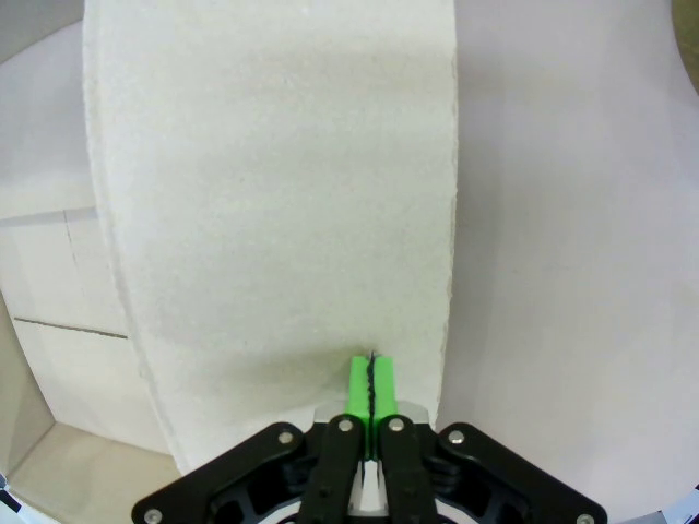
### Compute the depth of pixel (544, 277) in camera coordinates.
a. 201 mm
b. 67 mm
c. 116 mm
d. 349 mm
a

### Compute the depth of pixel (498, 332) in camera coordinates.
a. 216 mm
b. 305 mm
a

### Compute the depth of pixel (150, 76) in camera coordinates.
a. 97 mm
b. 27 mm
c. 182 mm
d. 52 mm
a

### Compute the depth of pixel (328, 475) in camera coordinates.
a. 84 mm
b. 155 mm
a

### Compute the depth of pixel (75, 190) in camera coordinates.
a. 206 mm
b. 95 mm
a

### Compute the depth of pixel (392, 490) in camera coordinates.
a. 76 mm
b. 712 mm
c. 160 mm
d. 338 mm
a

